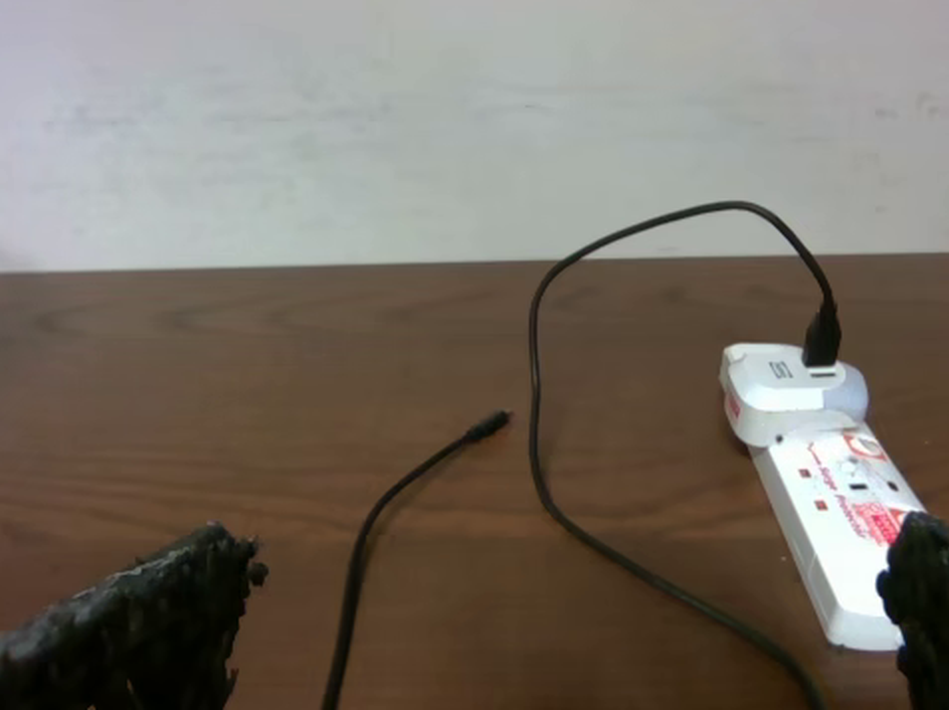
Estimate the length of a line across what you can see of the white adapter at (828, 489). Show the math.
True size: about 6.6 cm
Endpoints: (775, 514), (890, 462)
Apparent size = sqrt((890 - 775)^2 + (514 - 462)^2) = 126 px
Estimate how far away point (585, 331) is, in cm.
50.1
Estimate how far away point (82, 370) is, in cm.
48.0
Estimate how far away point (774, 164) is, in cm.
57.8
